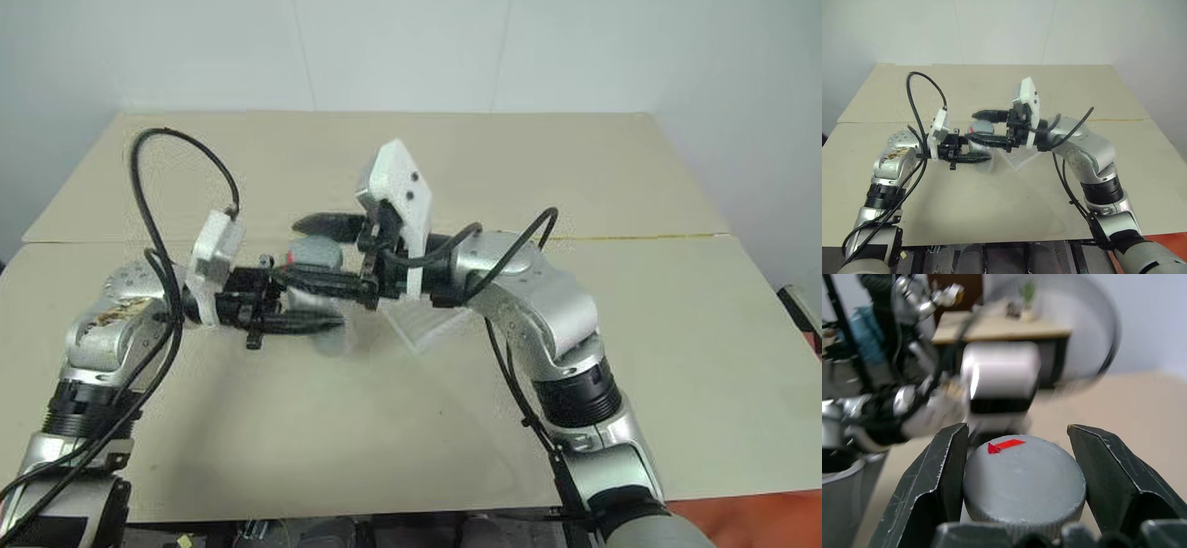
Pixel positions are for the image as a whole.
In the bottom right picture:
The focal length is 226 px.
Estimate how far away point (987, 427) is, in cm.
17.0
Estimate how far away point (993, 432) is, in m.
0.173
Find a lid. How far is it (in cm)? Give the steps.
Location: (1024, 483)
Endpoints: (963, 479), (1085, 492)
Apparent span = √((1085 - 963)² + (492 - 479)²) = 123 px
Physical span ≈ 4.3 cm
Distance = focal length × physical span / apparent span = 226 × 4.3 / 123 = 7.9 cm
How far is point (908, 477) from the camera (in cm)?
6.4
